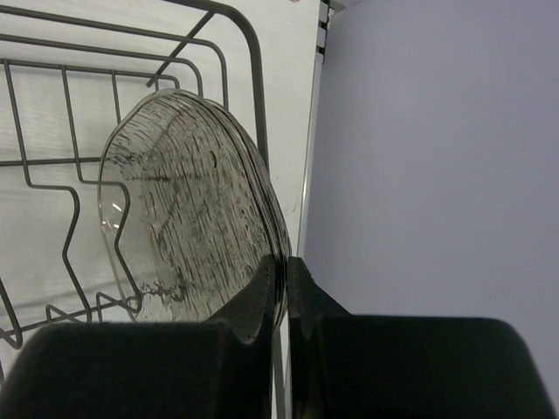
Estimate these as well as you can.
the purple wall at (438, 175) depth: 331 mm
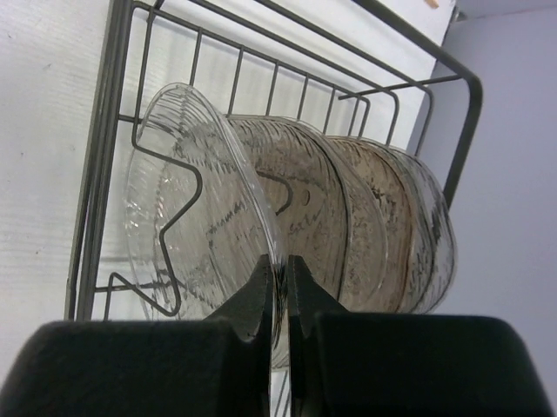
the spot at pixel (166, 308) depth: 232 mm
